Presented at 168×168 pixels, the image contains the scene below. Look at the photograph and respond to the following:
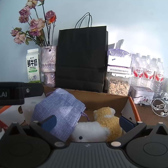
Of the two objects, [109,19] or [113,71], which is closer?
[113,71]

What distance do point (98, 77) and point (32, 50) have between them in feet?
1.314

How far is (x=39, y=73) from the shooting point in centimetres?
51.1

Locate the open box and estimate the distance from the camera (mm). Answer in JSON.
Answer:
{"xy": [132, 103], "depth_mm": 237}

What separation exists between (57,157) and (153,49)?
1.908ft

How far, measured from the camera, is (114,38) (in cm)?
45.9

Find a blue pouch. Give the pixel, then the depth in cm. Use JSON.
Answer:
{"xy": [61, 109], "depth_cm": 20.6}

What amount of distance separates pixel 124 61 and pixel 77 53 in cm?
21.9

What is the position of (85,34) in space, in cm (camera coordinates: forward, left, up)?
(41.0, -0.4, 23.1)

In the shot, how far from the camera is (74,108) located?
221 millimetres

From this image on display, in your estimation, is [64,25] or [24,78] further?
[24,78]

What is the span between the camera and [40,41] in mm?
479

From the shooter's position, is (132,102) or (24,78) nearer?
(132,102)

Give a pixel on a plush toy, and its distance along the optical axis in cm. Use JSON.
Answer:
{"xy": [100, 124], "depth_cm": 18.6}

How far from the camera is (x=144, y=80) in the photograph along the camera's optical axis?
0.427 meters

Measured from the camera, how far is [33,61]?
1.560 ft

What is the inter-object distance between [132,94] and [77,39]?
0.363m

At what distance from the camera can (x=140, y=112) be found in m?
0.313

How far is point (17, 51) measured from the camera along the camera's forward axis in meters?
0.723

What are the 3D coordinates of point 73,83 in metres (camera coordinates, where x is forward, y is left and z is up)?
(0.482, 0.052, 0.005)
